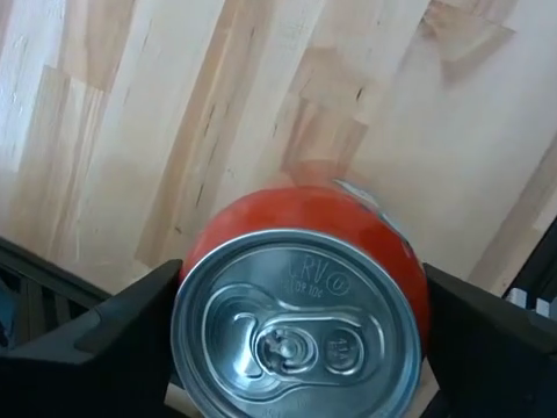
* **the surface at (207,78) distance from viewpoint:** 0.196 m
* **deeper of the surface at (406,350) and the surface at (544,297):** the surface at (544,297)
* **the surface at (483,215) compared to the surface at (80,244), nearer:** the surface at (483,215)
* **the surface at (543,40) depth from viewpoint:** 0.174 m
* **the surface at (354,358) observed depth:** 0.079 m
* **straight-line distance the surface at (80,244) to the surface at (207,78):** 0.127 m
